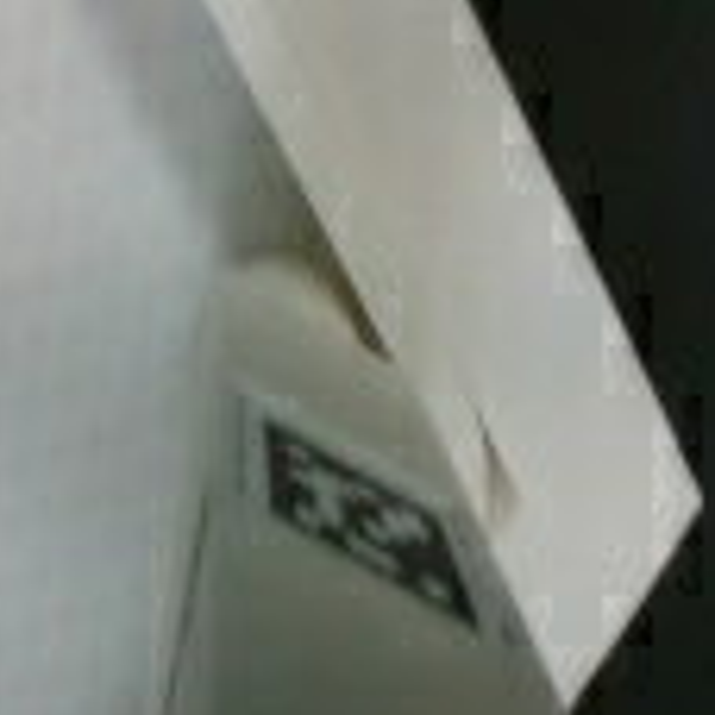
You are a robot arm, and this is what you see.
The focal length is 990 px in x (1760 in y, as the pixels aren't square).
Operator: Between the spot at (72, 391) and the spot at (297, 385), what's closest to the camera?
Robot: The spot at (297, 385)
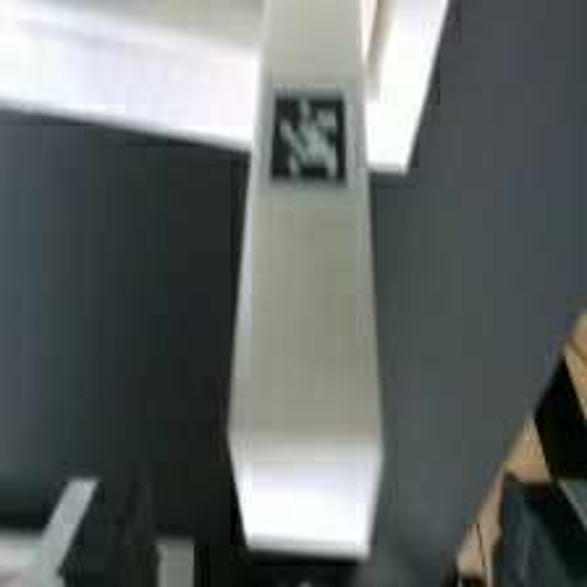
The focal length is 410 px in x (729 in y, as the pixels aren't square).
Operator: Between the spot at (457, 483) and the spot at (517, 48), what's closest to the camera?
Robot: The spot at (517, 48)
